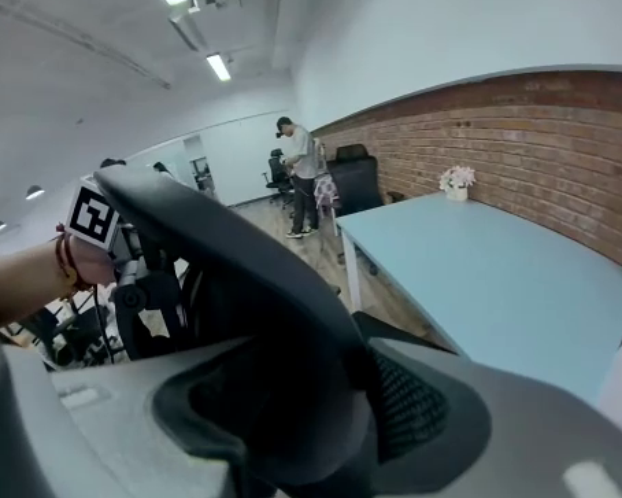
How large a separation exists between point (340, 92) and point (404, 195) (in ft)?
5.07

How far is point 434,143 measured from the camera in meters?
1.22

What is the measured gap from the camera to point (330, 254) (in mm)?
2394

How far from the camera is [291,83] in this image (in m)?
4.51

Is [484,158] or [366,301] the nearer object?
[484,158]

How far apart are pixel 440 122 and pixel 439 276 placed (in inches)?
45.01

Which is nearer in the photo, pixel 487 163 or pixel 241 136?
pixel 487 163

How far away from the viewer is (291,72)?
4329 millimetres

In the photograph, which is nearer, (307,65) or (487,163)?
(487,163)

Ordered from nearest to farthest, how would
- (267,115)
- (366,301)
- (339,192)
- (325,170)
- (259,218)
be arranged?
1. (366,301)
2. (339,192)
3. (325,170)
4. (259,218)
5. (267,115)

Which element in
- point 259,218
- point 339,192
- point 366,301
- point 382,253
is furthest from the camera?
point 259,218

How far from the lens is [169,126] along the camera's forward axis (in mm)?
4271

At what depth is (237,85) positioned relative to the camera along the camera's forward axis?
14.037 feet

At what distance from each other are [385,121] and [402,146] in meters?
0.33

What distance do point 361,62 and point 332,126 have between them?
5.136 ft

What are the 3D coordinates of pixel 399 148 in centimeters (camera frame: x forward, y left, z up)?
(163.7, -79.5, 89.5)

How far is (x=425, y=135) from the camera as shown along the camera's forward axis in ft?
4.18

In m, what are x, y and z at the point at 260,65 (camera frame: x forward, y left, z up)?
(3.838, 1.242, 4.402)

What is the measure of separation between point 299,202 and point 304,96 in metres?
2.66

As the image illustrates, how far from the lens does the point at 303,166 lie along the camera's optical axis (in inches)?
98.67

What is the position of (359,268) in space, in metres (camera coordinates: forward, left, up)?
(2.059, -0.494, -0.198)

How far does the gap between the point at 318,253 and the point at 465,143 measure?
185.8 cm

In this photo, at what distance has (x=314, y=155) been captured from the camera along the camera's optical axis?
8.030 ft
